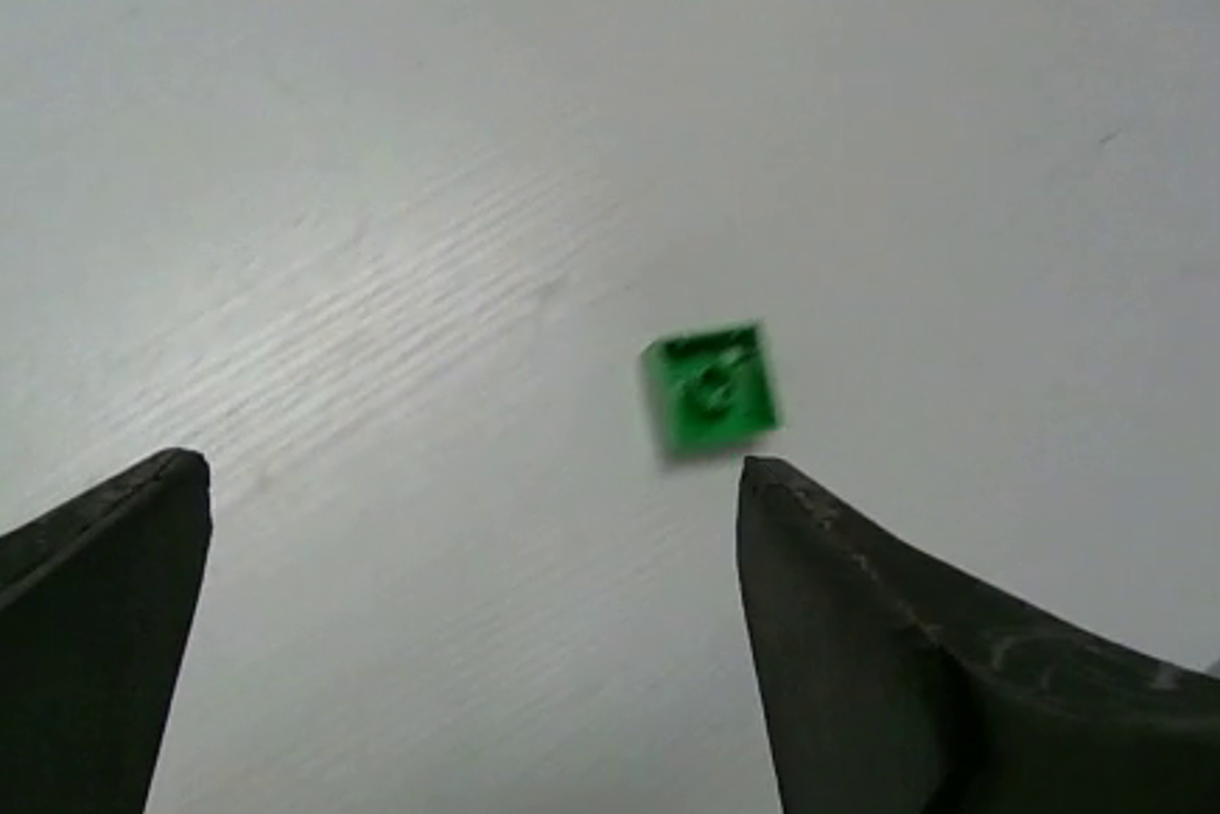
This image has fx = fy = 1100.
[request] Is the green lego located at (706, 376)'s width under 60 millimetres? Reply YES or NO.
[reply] YES
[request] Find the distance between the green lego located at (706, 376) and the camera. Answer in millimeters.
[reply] 323
